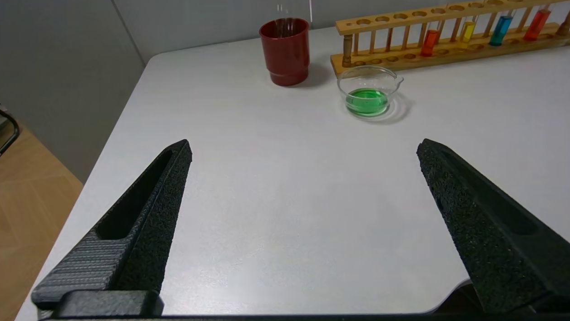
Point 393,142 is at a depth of 38.7 centimetres.
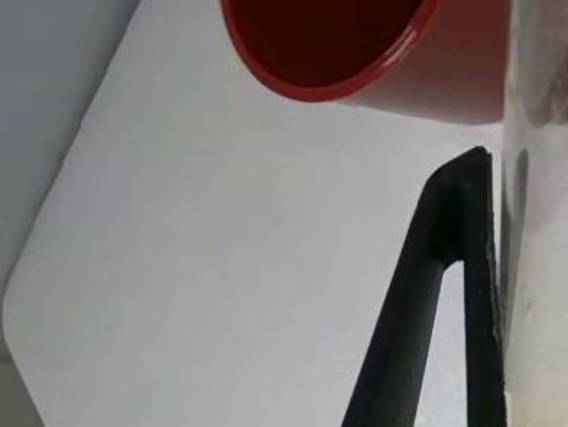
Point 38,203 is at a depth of 51.3 centimetres.
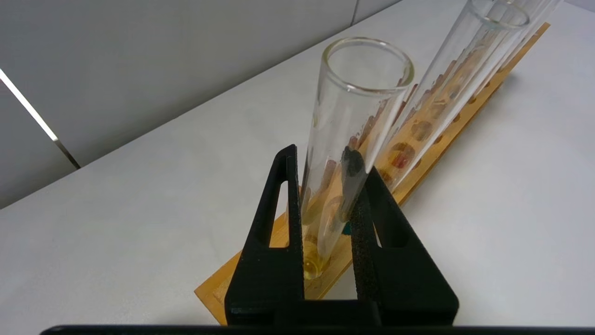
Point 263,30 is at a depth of 33.6 centimetres.
